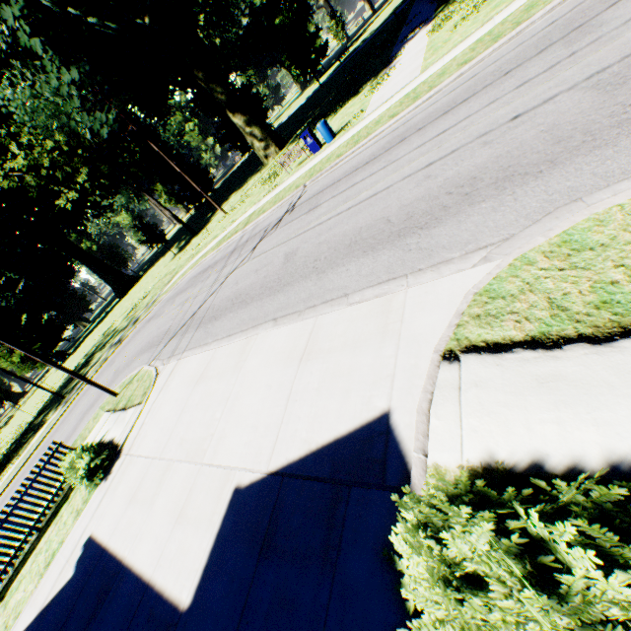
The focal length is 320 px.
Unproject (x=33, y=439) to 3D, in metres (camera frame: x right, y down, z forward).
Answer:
(-20.62, 9.03, 23.03)

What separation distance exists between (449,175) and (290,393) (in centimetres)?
567

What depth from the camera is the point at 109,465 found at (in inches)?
382

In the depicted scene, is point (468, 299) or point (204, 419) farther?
point (204, 419)

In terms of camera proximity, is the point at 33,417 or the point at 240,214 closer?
the point at 240,214

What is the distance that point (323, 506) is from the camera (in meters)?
3.96

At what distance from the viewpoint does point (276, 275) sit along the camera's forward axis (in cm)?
1011

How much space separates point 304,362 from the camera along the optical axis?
238 inches

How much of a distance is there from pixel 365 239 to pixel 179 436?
6572 millimetres

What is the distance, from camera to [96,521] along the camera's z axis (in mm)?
7961

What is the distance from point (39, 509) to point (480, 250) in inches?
635

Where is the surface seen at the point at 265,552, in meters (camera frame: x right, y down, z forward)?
(-0.65, 3.09, 4.11)

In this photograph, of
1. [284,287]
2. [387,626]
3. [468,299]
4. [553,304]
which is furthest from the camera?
[284,287]

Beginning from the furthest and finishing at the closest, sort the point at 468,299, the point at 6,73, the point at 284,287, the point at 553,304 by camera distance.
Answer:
the point at 6,73 → the point at 284,287 → the point at 468,299 → the point at 553,304

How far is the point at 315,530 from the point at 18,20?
23261mm

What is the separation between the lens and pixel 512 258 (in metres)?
4.23

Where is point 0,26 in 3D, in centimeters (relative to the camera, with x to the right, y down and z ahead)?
(-1475, -1355, 1477)

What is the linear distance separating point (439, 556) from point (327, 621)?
5.62ft

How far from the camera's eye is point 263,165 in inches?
1240

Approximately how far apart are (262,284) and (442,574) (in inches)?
355

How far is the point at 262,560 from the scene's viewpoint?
4.06 metres

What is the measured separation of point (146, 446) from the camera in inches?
343

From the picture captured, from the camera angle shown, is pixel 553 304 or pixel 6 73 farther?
pixel 6 73
